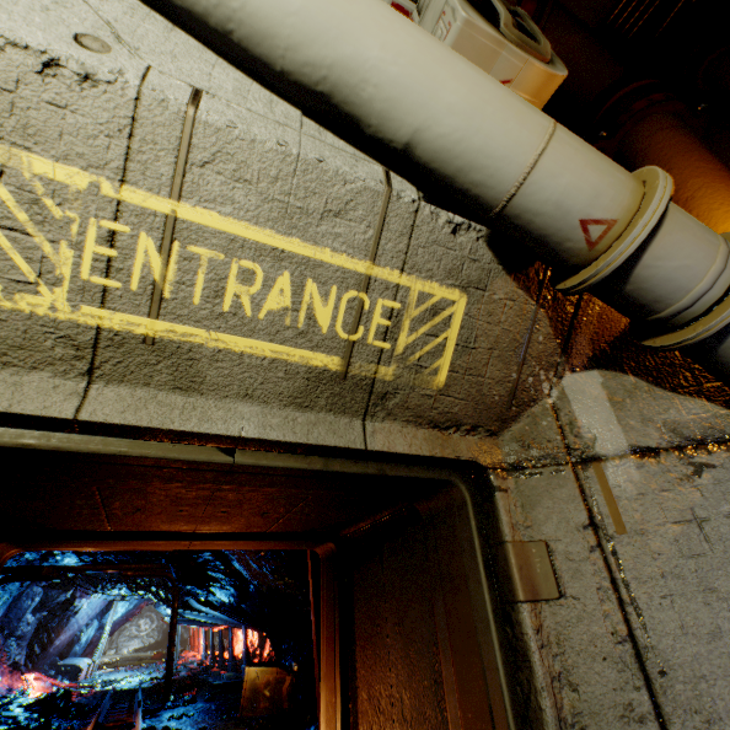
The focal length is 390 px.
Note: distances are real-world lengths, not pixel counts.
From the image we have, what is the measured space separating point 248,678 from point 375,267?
37.9 feet

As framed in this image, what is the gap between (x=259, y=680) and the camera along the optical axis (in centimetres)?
944

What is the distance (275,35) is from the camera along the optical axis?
114 cm

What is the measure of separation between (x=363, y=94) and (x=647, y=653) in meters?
1.95

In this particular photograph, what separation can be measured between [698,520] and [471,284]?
118cm

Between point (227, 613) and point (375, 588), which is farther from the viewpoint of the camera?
point (227, 613)

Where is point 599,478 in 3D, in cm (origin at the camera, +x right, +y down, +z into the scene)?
(92, 45, 153)

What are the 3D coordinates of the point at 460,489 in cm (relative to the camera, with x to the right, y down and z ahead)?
(40, 52, 163)

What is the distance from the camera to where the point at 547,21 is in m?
3.42

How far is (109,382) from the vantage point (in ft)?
3.75

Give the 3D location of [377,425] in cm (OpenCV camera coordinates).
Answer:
(5, 23, 146)

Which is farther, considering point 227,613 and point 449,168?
point 227,613

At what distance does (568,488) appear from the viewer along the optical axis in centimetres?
153

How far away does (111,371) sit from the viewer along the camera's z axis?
3.73 feet

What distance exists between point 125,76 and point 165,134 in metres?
0.15

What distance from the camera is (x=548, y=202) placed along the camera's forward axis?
1200 millimetres

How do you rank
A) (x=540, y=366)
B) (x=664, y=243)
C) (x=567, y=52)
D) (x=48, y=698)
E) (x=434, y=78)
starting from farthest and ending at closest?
1. (x=48, y=698)
2. (x=567, y=52)
3. (x=540, y=366)
4. (x=664, y=243)
5. (x=434, y=78)

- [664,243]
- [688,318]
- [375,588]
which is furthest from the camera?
[375,588]

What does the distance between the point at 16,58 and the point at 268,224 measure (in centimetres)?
66

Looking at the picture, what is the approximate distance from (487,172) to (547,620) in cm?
149

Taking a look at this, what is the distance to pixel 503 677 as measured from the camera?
1.30 metres

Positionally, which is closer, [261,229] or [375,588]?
[261,229]

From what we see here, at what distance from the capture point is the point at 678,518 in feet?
4.60
